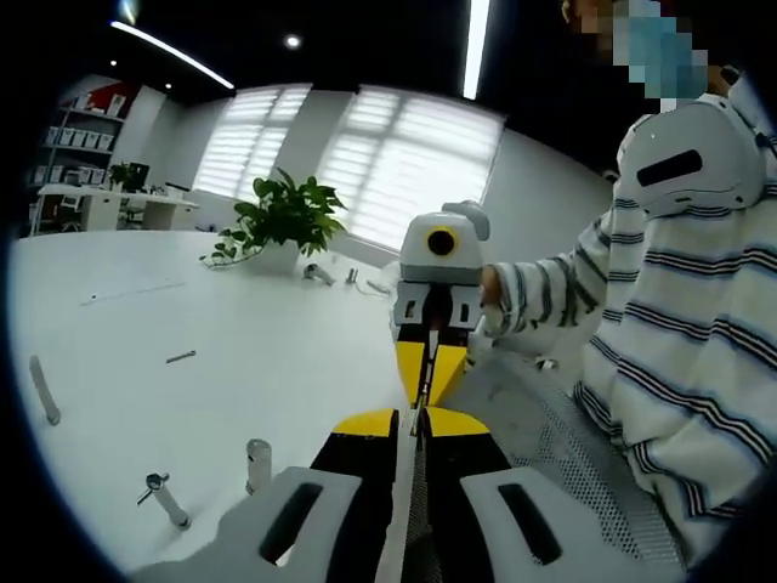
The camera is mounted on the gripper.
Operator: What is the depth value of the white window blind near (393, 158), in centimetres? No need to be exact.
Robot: 239 centimetres
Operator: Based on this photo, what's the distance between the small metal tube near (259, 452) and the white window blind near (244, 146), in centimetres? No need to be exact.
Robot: 392 centimetres
